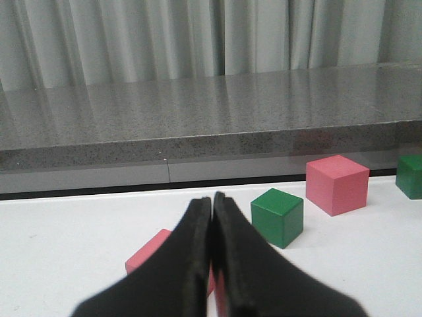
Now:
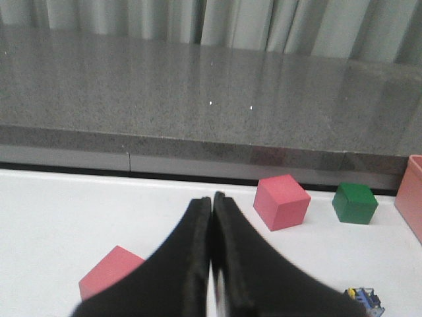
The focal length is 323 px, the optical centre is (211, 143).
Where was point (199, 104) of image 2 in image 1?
[230, 110]
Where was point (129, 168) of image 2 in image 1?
[169, 179]
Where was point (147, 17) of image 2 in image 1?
[171, 59]
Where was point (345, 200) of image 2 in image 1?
[410, 172]
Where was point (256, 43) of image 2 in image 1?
[278, 66]
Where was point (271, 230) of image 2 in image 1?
[332, 215]
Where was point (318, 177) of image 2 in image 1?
[372, 158]
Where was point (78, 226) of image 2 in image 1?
[122, 233]
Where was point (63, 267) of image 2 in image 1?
[110, 270]
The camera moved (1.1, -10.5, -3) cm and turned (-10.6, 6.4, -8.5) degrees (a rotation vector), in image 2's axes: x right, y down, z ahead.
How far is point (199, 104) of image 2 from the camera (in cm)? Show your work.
Same point in image 1: (230, 110)
Lens distortion: small
With the camera's turn undone = (230, 110) rotated by (10.6, -6.4, 8.5) degrees = (203, 49)
Shift in y = 49 - 104 = -55 px
Pixels from centre = 49 - 143 = -94 px
Depth = (focal length * move down - pixels from centre * move ahead) / shift = (323 * (-10.5) - (-94) * (-3)) / (-55) = (-3391.5 - 282) / (-55) = -3673.5 / (-55) = 66.8 cm
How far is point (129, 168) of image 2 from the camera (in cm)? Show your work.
Same point in image 1: (169, 179)
Lens distortion: small
With the camera's turn undone = (169, 179) rotated by (10.6, -6.4, 8.5) degrees = (131, 110)
Shift in y = 110 - 168 = -58 px
Pixels from centre = 110 - 143 = -33 px
Depth = (focal length * move down - pixels from centre * move ahead) / shift = (323 * (-10.5) - (-33) * (-3)) / (-58) = (-3391.5 - 99) / (-58) = -3490.5 / (-58) = 60.2 cm
